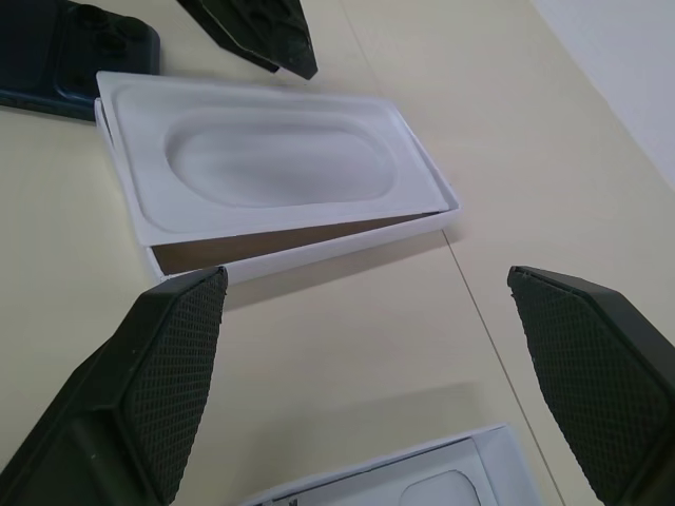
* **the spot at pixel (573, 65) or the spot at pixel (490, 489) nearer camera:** spot at pixel (490, 489)
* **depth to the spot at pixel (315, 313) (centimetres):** 18.9
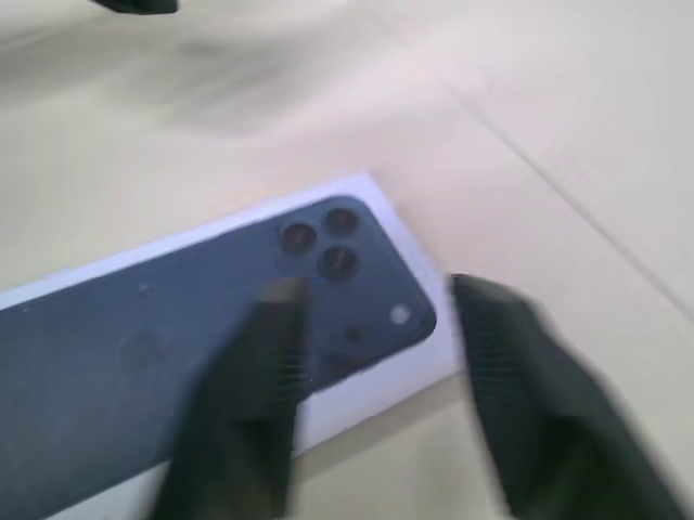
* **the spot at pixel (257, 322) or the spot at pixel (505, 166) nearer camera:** spot at pixel (257, 322)
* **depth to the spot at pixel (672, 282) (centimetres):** 19.3
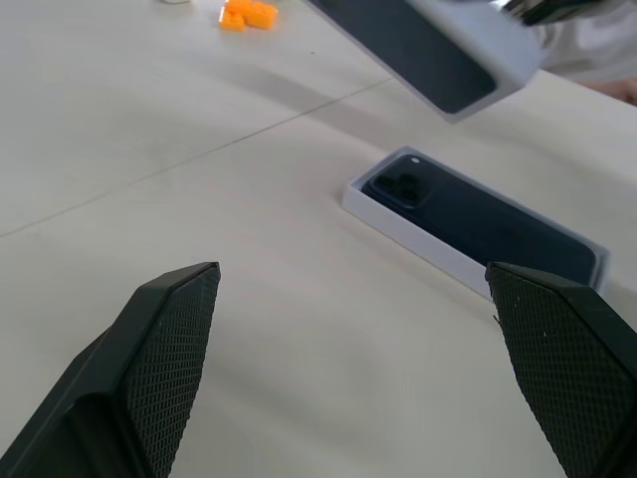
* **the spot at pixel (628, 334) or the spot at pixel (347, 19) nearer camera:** spot at pixel (628, 334)
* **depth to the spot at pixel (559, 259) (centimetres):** 25.5
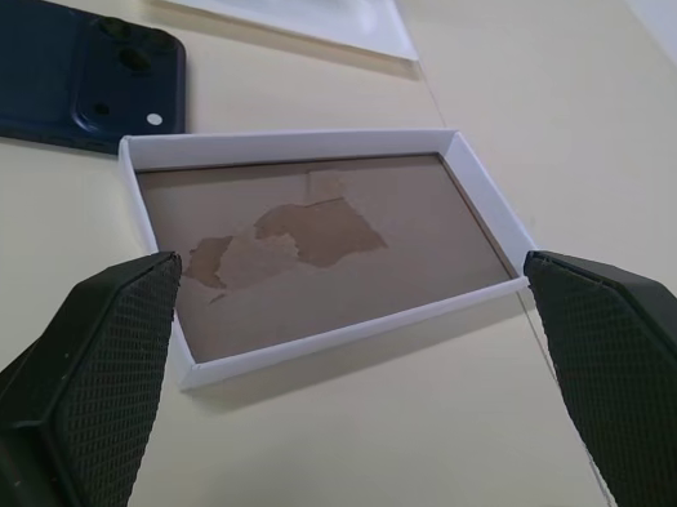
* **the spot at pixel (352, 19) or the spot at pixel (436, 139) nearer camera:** spot at pixel (436, 139)
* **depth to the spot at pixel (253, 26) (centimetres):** 28.4
